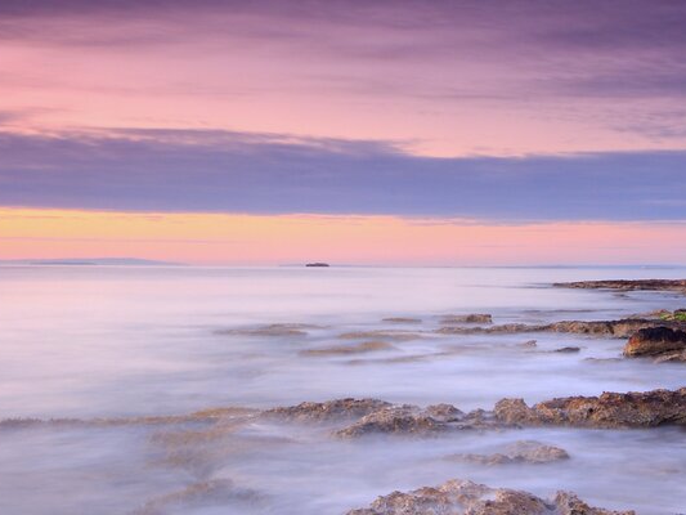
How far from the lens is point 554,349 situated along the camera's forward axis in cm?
1943

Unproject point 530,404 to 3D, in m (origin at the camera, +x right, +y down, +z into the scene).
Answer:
(3.04, 2.38, 12.89)

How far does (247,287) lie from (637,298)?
3884 centimetres

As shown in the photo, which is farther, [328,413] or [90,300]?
[90,300]

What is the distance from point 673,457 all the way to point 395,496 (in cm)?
420

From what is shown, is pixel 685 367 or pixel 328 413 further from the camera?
pixel 685 367

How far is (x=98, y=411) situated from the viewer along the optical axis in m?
12.6

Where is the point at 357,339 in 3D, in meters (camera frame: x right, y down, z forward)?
(0.42, 2.43, 23.76)

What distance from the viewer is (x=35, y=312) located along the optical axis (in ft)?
130

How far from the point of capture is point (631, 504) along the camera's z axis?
726 centimetres

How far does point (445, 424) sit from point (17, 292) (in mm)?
60998

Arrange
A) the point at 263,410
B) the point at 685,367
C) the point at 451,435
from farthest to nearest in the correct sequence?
the point at 685,367, the point at 263,410, the point at 451,435

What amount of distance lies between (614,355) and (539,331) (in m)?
5.80

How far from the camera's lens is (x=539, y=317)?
110 ft

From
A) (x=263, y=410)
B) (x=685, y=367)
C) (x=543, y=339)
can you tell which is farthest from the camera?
(x=543, y=339)

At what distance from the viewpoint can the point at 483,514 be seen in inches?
223

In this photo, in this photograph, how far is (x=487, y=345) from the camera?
2056cm

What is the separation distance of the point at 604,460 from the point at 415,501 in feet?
11.5

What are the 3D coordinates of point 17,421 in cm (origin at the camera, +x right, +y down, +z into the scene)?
(-446, 225, 1096)

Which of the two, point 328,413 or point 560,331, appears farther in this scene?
point 560,331

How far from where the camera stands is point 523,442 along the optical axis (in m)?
8.79

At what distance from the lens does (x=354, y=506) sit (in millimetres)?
7300

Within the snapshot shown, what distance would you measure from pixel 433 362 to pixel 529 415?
7775 mm
